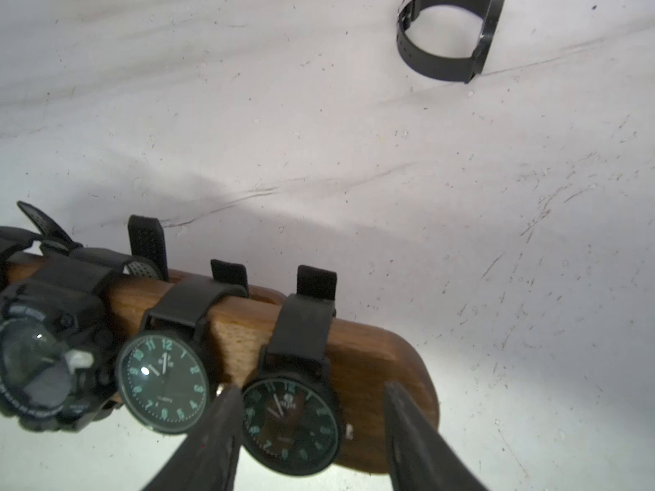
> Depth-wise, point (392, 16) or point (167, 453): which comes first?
Should be point (167, 453).
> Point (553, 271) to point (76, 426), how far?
26.1 centimetres
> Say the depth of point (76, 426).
Around 10.1 centimetres.
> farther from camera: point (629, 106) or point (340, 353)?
My answer is point (629, 106).
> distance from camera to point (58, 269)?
It's 10.8 centimetres away.
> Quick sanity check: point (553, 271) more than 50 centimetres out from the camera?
No.
